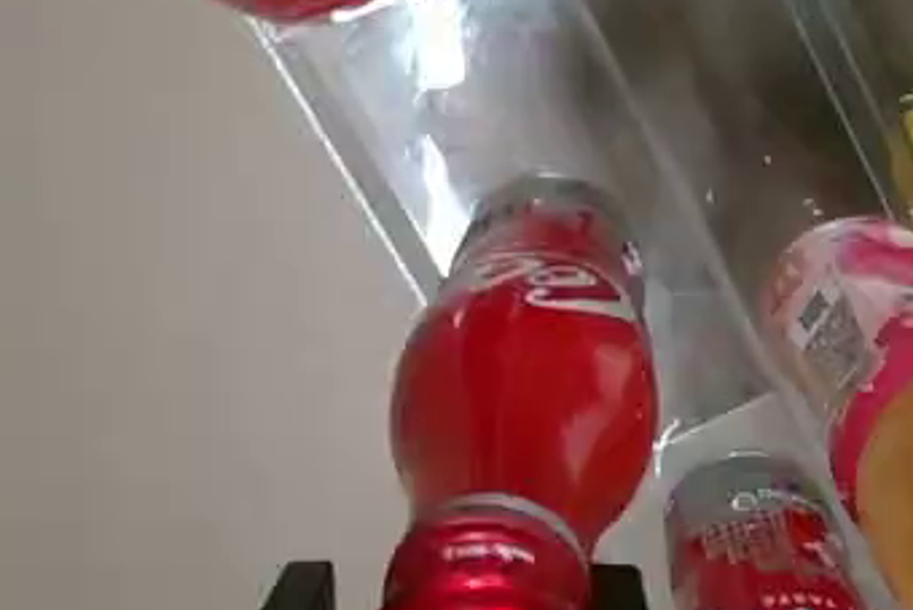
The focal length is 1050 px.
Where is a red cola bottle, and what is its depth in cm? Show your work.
Pixel: (527, 372)
Edge pixels: (393, 454), (642, 475)
Span in pixels = √((642 − 393)² + (475 − 454)²) = 250 px
Physical span ≈ 4.3 cm
Distance from the camera = focal length × physical span ÷ span in pixels = 1050 × 4.3 ÷ 250 = 18.1 cm
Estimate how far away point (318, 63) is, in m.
0.276
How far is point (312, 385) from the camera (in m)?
0.487
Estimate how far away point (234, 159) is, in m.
0.458
